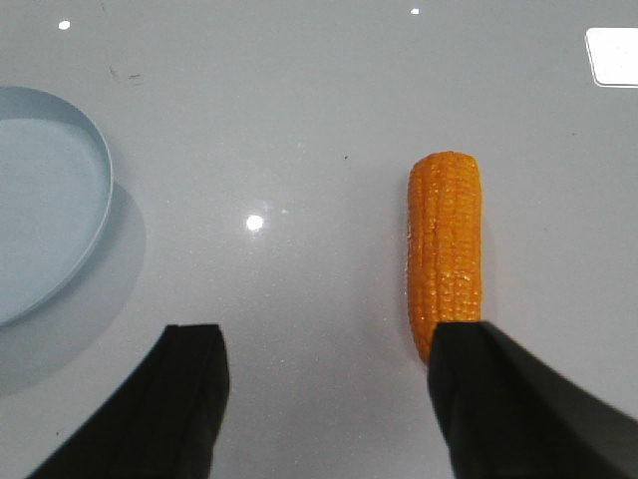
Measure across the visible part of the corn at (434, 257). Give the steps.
True size: about 3.9 cm
Edge pixels: (408, 257), (479, 257)
Apparent size = 479 - 408 = 71 px
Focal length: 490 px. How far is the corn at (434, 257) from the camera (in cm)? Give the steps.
Depth = focal length * true size / apparent size = 490 * 3.9 / 71 = 26.9 cm
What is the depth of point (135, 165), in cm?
37.1
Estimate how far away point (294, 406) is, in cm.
27.7
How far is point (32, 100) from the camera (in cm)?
39.8
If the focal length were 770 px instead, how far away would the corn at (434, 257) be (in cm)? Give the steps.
Depth = focal length * true size / apparent size = 770 * 3.9 / 71 = 42.3 cm
